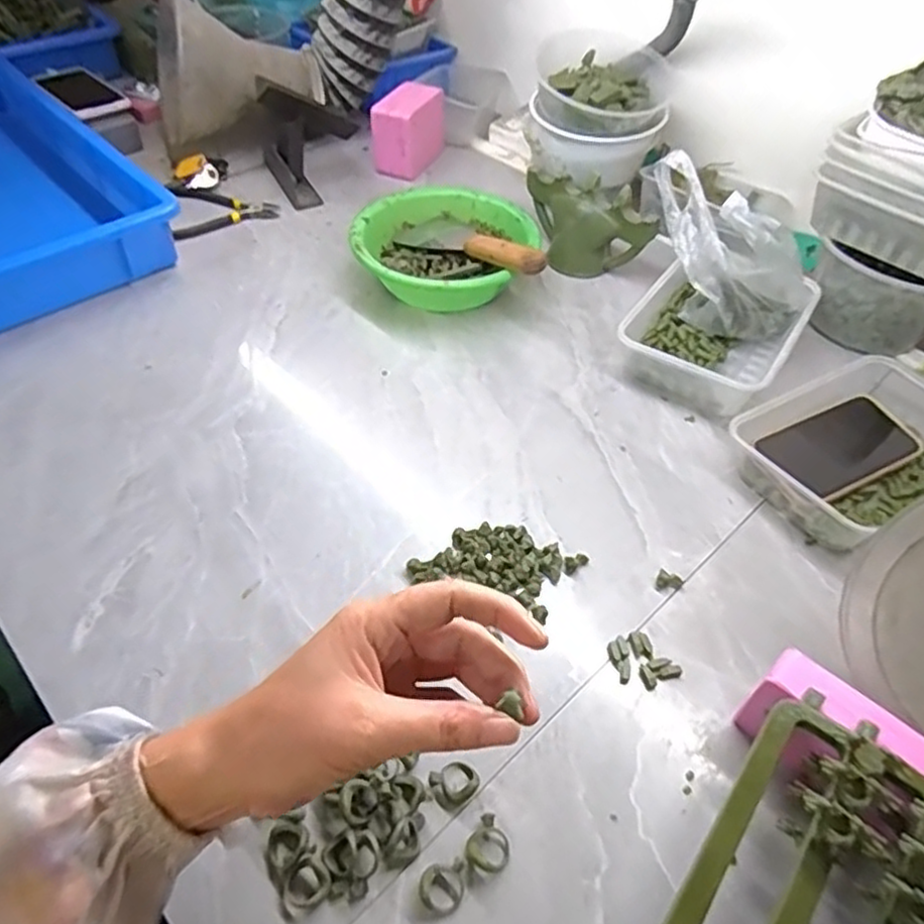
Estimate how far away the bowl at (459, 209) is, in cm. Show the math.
Edges: (348, 241), (542, 241)
True size ≈ 21.9 cm
Size in the image = 542 − 348 = 194 px
Focal length ≈ 690 px
Depth = focal length × true size / size in the image = 690 × 21.9 / 194 = 77.9 cm
